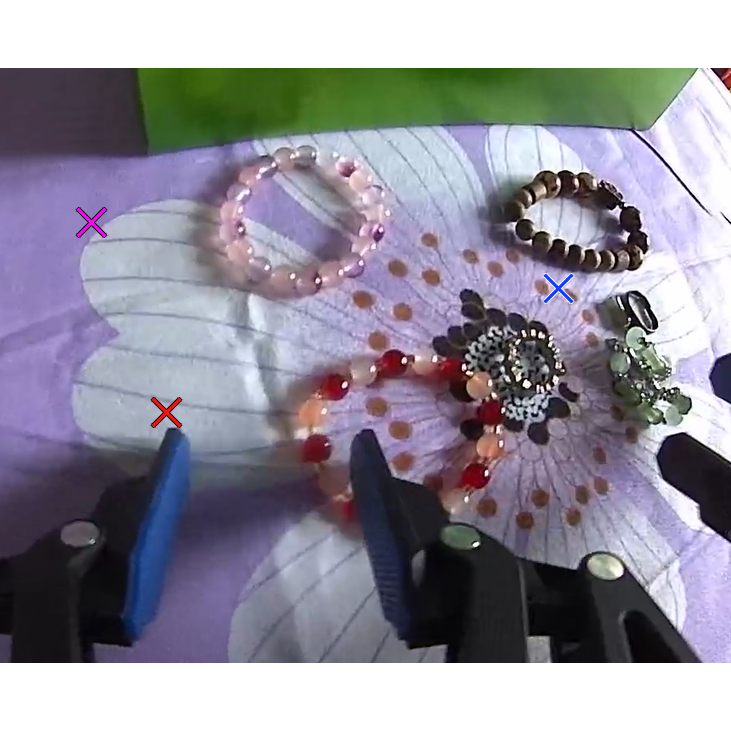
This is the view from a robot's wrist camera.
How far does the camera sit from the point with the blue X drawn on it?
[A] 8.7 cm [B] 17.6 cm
B
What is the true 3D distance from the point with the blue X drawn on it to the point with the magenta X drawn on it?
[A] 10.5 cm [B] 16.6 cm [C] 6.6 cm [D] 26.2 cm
B
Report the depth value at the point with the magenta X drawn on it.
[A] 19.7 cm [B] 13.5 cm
B
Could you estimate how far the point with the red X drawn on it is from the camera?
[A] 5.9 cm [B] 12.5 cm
B
